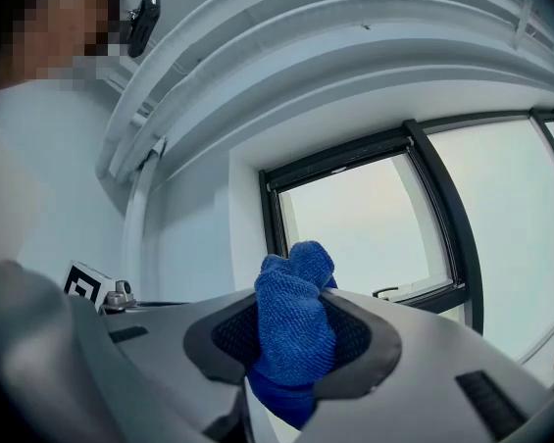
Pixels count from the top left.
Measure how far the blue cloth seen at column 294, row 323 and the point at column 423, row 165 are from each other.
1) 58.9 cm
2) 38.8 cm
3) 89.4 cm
3
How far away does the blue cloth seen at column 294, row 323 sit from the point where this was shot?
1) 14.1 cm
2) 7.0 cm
2
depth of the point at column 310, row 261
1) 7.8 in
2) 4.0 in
2
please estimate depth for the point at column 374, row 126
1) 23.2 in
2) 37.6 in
1
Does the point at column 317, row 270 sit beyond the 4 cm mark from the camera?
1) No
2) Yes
2
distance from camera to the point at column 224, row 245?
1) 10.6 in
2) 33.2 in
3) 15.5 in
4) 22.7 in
4
